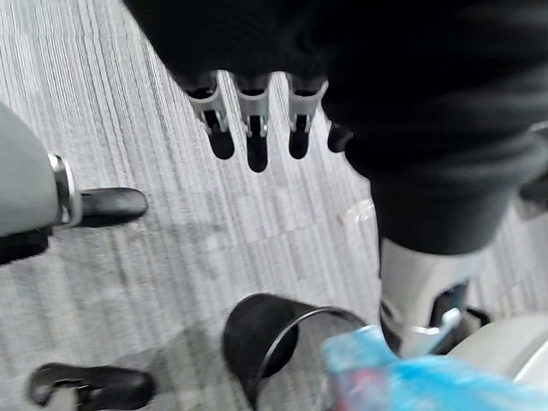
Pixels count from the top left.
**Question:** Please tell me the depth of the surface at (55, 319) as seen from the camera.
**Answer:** Roughly 16 inches

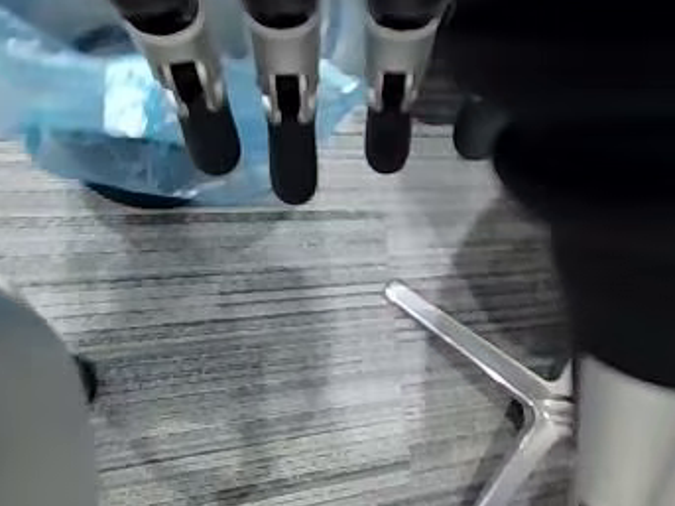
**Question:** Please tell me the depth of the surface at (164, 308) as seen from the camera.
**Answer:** Roughly 22 inches

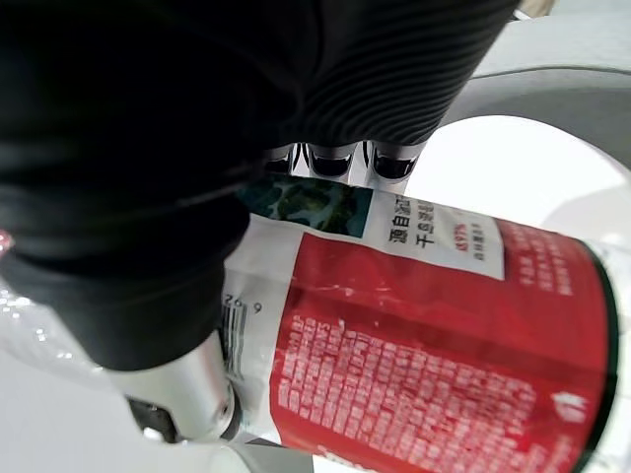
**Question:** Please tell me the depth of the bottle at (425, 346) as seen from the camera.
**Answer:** Roughly 3 inches

